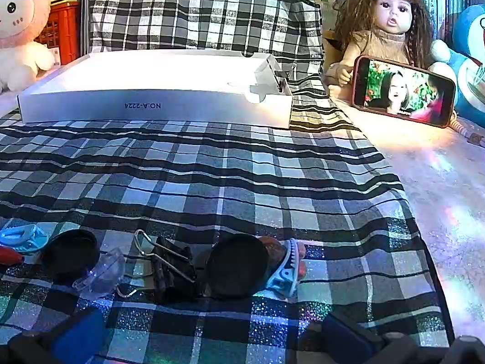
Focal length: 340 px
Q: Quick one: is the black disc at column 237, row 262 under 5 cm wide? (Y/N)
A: Y
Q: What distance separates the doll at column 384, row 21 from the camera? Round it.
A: It's roughly 39 cm from the lens.
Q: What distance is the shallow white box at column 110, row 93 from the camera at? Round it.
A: 31 cm, roughly.
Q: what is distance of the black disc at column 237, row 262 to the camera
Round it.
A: Its depth is about 17 cm.
